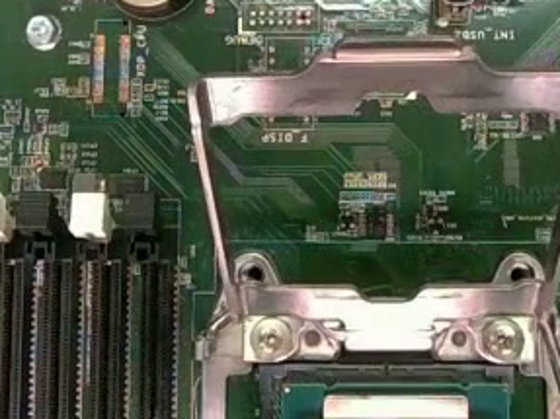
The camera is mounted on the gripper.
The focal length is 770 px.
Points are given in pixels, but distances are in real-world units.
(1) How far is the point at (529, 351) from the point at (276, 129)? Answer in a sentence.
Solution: I'd say 0.069 meters.
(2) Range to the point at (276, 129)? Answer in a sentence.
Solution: The depth is 0.165 meters.
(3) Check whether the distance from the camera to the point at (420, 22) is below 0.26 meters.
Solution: yes
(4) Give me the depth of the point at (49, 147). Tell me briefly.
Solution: Somewhere near 0.170 meters.
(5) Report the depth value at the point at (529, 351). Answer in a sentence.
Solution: That's 0.153 meters.
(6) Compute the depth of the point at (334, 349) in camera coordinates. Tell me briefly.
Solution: 0.158 meters from the camera.
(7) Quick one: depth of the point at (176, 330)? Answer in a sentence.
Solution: It's roughly 0.165 meters from the lens.
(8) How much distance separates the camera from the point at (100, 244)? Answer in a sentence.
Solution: It's roughly 0.157 meters from the lens.
